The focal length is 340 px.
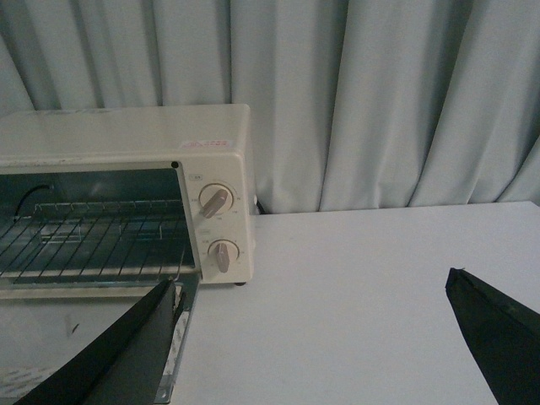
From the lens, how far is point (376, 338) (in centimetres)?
38.7

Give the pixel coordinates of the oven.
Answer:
[127, 134]

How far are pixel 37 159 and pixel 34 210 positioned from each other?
198mm

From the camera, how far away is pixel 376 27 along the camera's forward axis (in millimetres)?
437

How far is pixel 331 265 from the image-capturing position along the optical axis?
1.629ft

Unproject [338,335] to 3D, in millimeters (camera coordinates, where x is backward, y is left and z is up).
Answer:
(-393, -80, -151)

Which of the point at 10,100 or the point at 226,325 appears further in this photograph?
the point at 10,100

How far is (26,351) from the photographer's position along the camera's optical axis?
0.382 meters

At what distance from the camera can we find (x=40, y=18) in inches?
17.02

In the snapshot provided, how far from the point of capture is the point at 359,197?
1.997ft

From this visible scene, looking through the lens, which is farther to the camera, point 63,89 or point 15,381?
point 63,89

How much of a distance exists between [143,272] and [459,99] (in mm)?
499

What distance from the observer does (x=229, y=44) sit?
18.44 inches

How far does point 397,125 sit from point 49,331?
1.826 feet

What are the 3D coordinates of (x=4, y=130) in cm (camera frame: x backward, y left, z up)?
(-42.5, 33.9, 9.7)

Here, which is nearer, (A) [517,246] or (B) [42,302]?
(B) [42,302]

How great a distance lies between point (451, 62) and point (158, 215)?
49.7 cm

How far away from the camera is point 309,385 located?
343 mm
